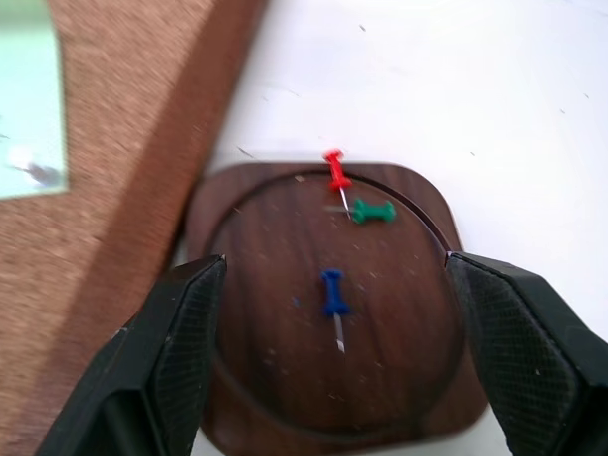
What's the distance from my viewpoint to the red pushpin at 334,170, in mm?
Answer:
146 millimeters
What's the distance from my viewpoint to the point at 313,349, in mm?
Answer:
120 millimeters
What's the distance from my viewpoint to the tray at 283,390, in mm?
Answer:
113 millimeters
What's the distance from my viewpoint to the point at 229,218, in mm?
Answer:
132 millimeters
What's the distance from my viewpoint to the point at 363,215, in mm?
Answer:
142 millimeters
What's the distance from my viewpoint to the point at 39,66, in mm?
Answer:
133 millimeters
